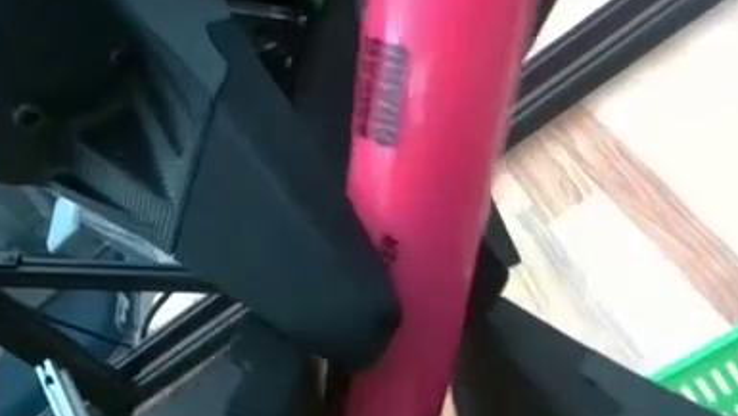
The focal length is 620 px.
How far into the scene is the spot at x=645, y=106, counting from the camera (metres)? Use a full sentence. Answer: The spot at x=645, y=106 lies at roughly 0.481 metres from the camera.
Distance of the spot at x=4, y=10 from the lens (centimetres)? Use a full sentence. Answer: The depth of the spot at x=4, y=10 is 9.1 centimetres.
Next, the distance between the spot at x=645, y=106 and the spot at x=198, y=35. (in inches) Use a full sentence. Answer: The real-world distance between the spot at x=645, y=106 and the spot at x=198, y=35 is approximately 18.2 inches.
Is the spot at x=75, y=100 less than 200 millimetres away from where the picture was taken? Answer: Yes
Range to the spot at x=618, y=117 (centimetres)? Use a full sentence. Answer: The camera sees the spot at x=618, y=117 at a depth of 49.0 centimetres.
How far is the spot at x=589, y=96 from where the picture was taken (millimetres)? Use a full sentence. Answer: Along the camera's viewing axis, the spot at x=589, y=96 is 528 millimetres out.
